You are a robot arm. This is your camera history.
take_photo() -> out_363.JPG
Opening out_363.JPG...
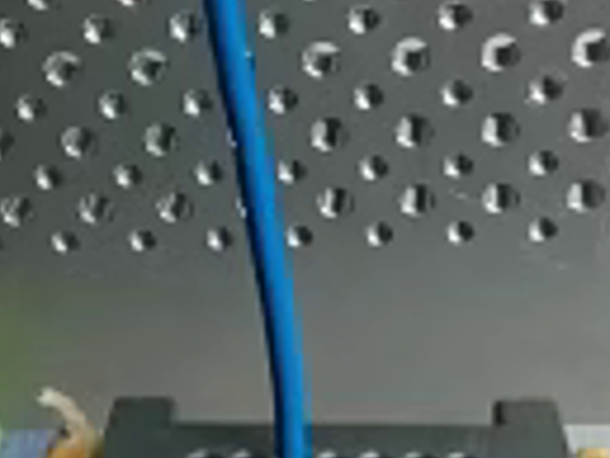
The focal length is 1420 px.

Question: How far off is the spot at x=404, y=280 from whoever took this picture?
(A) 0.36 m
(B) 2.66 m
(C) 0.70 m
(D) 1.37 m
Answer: (A) 0.36 m

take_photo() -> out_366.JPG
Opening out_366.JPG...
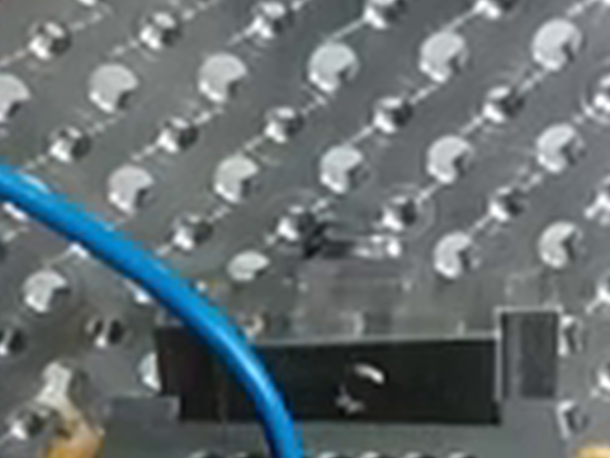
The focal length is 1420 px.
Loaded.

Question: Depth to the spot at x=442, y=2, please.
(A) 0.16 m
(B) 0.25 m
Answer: (B) 0.25 m

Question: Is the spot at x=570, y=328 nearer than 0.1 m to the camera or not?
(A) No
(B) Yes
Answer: (A) No

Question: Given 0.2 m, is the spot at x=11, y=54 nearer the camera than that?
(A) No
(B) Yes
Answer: (A) No

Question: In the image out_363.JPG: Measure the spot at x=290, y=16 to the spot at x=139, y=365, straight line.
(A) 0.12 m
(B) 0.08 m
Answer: (A) 0.12 m

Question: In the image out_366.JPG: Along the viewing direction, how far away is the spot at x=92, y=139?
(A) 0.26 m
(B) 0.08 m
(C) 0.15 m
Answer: (A) 0.26 m

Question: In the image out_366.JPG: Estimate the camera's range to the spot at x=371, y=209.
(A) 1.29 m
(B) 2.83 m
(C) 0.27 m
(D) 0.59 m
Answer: (C) 0.27 m

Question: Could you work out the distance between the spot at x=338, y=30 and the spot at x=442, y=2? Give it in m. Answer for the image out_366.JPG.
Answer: 0.02 m

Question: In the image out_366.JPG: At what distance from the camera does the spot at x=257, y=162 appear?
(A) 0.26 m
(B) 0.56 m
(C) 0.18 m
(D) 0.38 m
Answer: (A) 0.26 m

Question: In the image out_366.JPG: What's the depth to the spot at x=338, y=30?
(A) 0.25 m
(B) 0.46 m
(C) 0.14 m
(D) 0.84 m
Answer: (A) 0.25 m

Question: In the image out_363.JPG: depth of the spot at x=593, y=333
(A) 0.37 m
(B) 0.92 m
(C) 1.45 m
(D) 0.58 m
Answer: (A) 0.37 m

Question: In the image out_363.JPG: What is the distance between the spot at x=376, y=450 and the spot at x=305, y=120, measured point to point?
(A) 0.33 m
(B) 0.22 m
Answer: (B) 0.22 m

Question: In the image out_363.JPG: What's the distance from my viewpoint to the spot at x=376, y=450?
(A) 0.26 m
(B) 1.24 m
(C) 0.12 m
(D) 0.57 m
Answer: (C) 0.12 m

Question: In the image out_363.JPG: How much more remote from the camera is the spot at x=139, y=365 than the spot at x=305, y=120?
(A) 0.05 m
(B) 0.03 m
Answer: (A) 0.05 m

